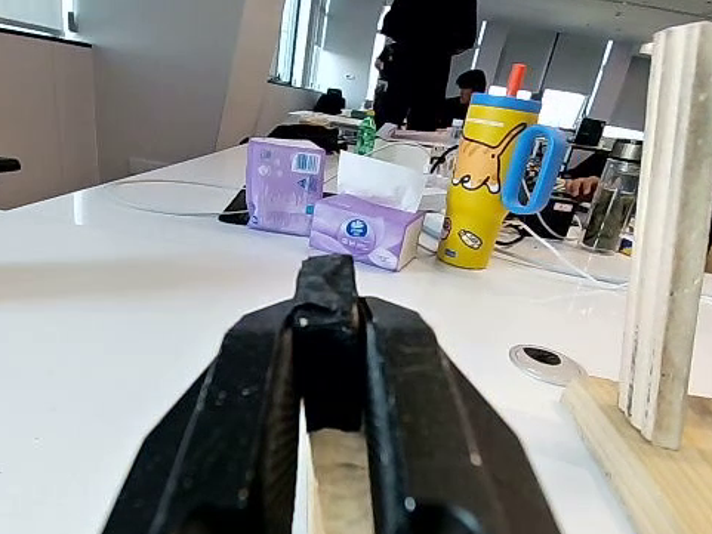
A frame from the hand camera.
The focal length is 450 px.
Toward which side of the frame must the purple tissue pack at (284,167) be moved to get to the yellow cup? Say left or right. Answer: Right
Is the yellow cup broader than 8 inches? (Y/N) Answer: N
